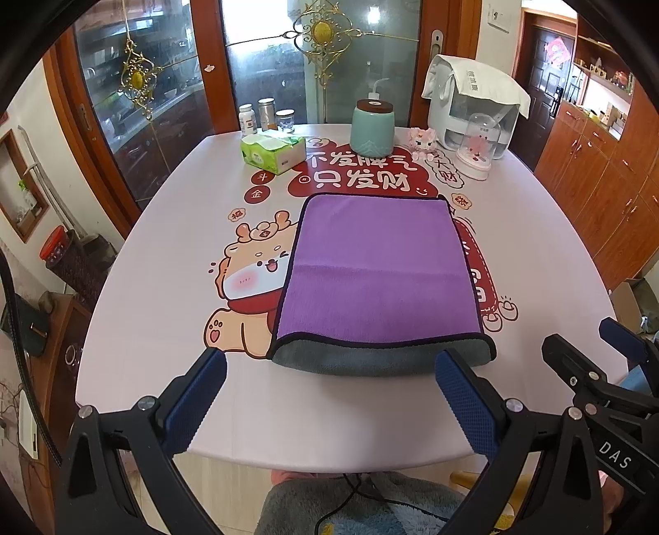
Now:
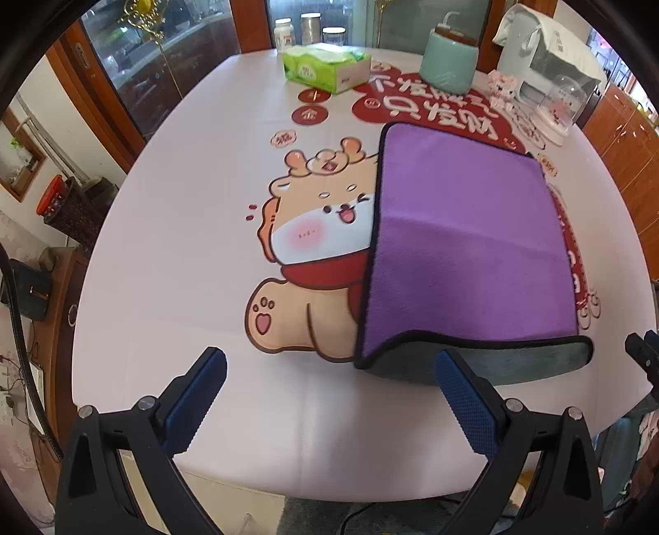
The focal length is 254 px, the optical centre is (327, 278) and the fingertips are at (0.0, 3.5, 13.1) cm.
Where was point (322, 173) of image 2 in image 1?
[259, 239]
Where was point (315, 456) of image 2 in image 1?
[245, 427]
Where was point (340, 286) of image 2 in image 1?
[263, 311]
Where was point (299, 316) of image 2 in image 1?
[237, 330]
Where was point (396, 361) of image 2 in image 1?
[291, 354]
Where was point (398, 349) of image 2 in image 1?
[289, 345]
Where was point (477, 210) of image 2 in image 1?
[372, 252]
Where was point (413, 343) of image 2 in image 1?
[300, 341]
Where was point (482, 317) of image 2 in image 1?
[367, 327]
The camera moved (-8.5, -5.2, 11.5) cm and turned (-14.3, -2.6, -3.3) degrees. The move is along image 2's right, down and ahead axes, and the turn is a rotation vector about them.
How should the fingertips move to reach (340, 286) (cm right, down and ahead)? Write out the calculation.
Same point in image 1: (263, 311)
Lens distortion: small
Without the rotation = (263, 311) rotated by (14.3, 2.6, 3.3) degrees = (275, 244)
Shift in x = 275 - 340 = -65 px
Pixels from centre = 275 - 327 = -52 px
Depth = (focal length × move right - pixels from centre × move ahead) / shift = (254 × (-8.5) - (-52) × 11.5) / (-65) = (-2159 - (-598)) / (-65) = -1561 / (-65) = 24.0 cm
Right of the camera = (x - centre x) × depth / focal length = (340 - 327) × 24.0 / 254 = 1.2 cm
Down from the camera = (y - centre y) × depth / focal length = (286 - 278) × 24.0 / 254 = 0.8 cm
Offset = (right, down, depth) - fingertips = (1.2, 0.8, 24.0) - (0.0, 3.5, 13.1) = (1.2, -2.7, 10.9) cm
Is that point where the fingertips would close? no
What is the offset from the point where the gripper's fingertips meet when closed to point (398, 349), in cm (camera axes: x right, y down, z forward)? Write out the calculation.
Same point in image 1: (289, 345)
Lens distortion: small
Without the rotation = (289, 345) rotated by (14.3, 2.6, 3.3) degrees = (300, 278)
Shift in x = 300 - 398 = -98 px
Pixels from centre = 300 - 327 = -27 px
Depth = (focal length × move right - pixels from centre × move ahead) / shift = (254 × (-8.5) - (-27) × 11.5) / (-98) = (-2159 - (-310.5)) / (-98) = -1848.5 / (-98) = 18.9 cm
Right of the camera ≈ 5.6 cm
Down from the camera ≈ 5.6 cm
Offset = (right, down, depth) - fingertips = (5.6, 5.6, 18.9) - (0.0, 3.5, 13.1) = (5.6, 2.1, 5.8) cm
Is that point where the fingertips would close? no
